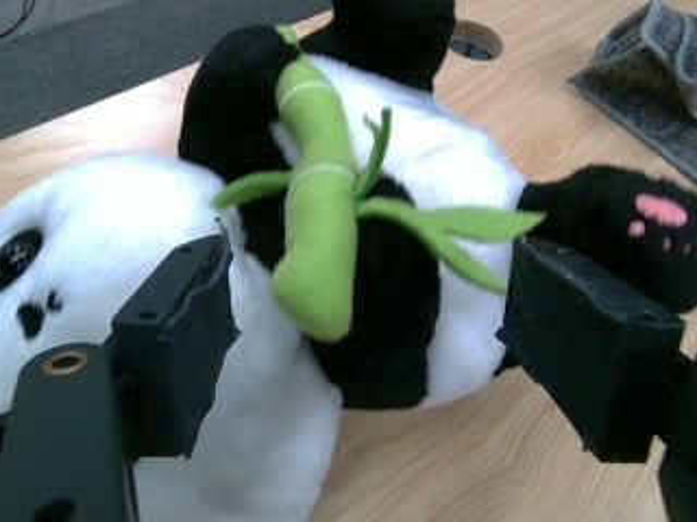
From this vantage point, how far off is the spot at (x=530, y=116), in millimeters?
The z-distance from the camera to the spot at (x=530, y=116) is 330 millimeters.
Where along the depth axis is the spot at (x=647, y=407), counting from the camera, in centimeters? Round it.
Seen from the camera, the spot at (x=647, y=407) lies at a depth of 8 centimeters.
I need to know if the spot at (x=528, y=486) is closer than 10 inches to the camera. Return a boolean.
true
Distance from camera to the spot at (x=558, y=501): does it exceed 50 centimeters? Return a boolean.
false
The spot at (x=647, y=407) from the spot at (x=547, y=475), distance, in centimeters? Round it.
The 3D distance between the spot at (x=647, y=407) and the spot at (x=547, y=475) comes to 15 centimeters.
